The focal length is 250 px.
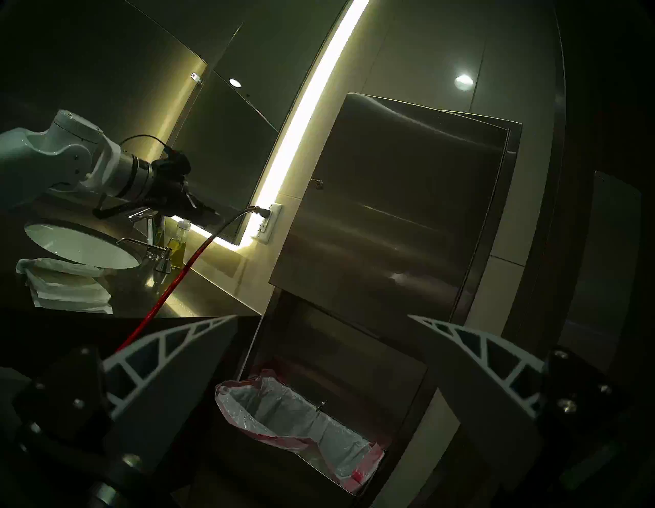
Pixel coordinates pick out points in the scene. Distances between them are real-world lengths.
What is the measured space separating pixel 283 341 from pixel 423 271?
0.405 m

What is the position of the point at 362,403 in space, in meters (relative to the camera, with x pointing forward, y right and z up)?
(0.552, 0.092, -0.354)

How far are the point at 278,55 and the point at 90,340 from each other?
3.260 ft

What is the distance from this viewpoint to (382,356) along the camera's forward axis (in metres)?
0.534

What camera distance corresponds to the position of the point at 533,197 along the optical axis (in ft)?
1.444

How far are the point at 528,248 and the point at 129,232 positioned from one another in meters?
1.333

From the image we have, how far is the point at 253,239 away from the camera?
0.735 m

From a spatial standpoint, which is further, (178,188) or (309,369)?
(309,369)

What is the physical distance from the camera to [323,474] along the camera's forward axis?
1.334 ft

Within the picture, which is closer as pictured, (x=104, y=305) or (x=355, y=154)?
(x=104, y=305)

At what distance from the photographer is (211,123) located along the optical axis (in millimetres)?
895

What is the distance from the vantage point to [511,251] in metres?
0.445

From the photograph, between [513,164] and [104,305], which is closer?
[104,305]

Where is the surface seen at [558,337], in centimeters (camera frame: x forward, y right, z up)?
(20.7, 23.6, -8.6)

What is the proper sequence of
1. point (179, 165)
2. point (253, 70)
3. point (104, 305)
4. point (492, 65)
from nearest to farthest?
point (104, 305)
point (179, 165)
point (492, 65)
point (253, 70)

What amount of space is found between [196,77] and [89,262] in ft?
3.443

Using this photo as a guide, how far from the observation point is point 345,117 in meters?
0.581

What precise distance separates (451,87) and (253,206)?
0.594 meters

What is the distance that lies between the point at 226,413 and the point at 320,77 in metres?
0.959

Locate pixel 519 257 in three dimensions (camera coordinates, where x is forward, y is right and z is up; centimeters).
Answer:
(43.6, 37.8, -1.0)

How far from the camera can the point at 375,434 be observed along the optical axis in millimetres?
533

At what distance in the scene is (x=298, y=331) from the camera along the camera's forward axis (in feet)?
2.094

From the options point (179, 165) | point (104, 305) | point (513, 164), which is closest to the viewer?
point (104, 305)
